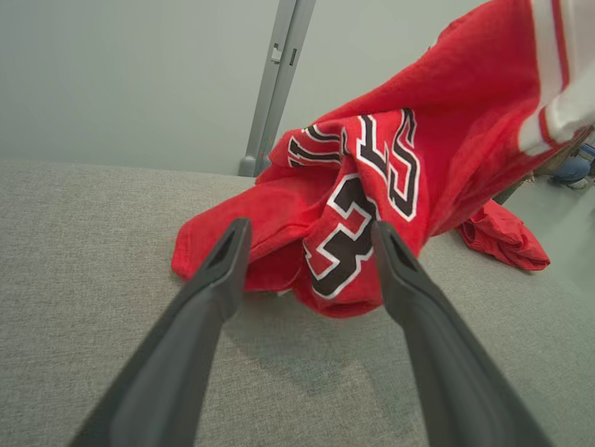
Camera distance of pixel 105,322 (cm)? Somewhere near 20.6 centimetres.
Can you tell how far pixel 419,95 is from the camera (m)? That's 0.163 metres.
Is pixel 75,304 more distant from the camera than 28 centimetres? no
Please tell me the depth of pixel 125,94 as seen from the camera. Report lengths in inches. About 21.7 inches.
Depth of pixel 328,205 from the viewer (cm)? It's 15.5 centimetres away.
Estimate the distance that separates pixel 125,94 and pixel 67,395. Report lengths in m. That's roughly 0.544 metres.
